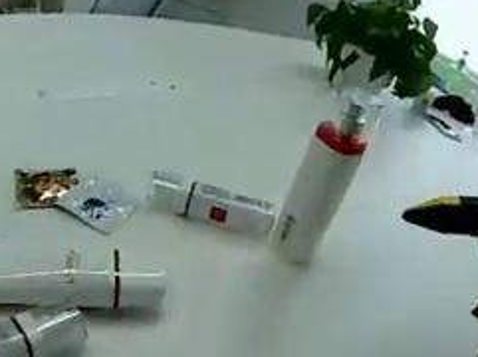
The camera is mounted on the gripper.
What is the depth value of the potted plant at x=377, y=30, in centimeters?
89.3 cm
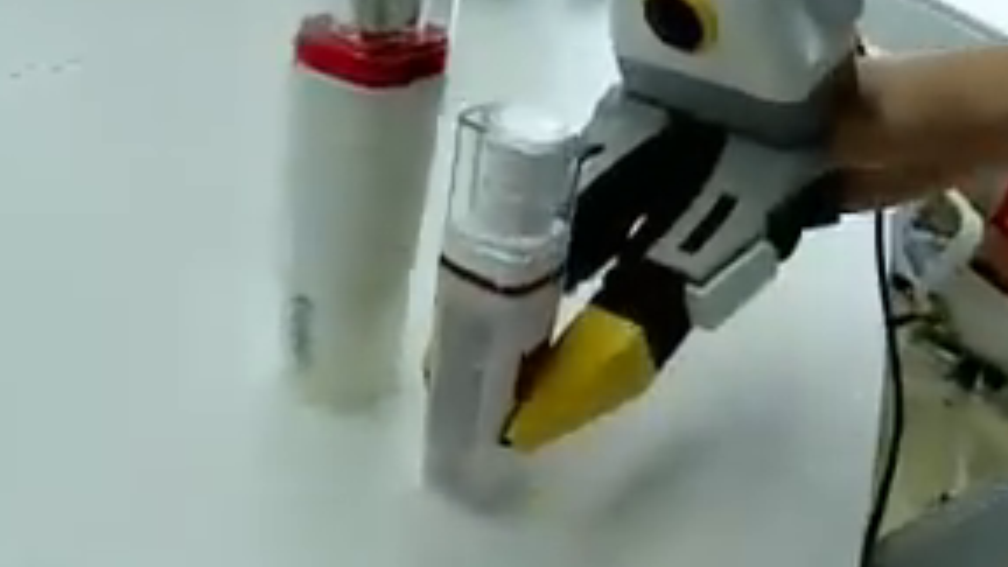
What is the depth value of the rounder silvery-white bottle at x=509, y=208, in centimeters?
17.6 cm
